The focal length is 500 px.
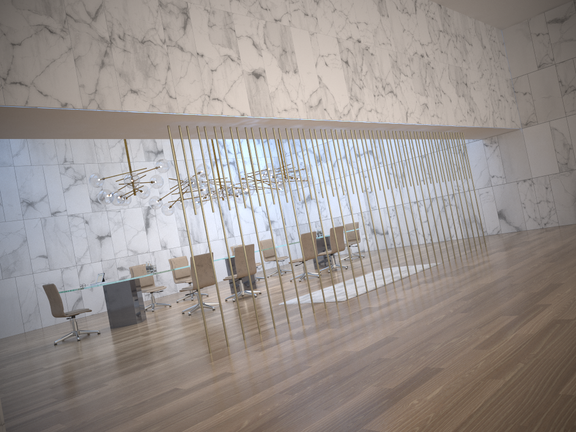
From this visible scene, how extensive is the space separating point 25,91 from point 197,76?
1805mm

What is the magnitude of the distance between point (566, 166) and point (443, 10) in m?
4.79

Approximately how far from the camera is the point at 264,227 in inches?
654

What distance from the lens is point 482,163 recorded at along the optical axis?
42.8ft

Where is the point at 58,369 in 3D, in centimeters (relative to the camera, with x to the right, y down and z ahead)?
(-275, 184, 598)

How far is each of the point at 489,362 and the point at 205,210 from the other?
1239 cm

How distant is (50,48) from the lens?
4.27 meters

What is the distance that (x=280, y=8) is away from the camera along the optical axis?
650cm

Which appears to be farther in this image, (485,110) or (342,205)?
(342,205)

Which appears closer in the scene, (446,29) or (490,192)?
(446,29)

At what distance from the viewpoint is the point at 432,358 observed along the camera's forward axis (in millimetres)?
3628

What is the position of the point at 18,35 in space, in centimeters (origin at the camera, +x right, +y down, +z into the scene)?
(-221, -148, 409)

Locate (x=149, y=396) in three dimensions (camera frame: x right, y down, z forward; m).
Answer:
(-1.13, 1.46, 4.05)

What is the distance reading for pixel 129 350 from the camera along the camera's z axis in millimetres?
6340

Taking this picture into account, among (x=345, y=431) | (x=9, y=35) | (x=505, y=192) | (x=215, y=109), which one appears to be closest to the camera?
(x=345, y=431)

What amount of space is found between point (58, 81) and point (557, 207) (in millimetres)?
11415

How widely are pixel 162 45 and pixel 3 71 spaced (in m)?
1.61

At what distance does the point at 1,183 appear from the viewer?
440 inches

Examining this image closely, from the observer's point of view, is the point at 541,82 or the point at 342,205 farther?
the point at 342,205

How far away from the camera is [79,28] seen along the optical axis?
14.7 feet

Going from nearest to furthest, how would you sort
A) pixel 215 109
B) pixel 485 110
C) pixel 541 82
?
1. pixel 215 109
2. pixel 485 110
3. pixel 541 82

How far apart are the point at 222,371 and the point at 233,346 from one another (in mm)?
976

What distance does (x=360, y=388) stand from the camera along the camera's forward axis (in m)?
3.28
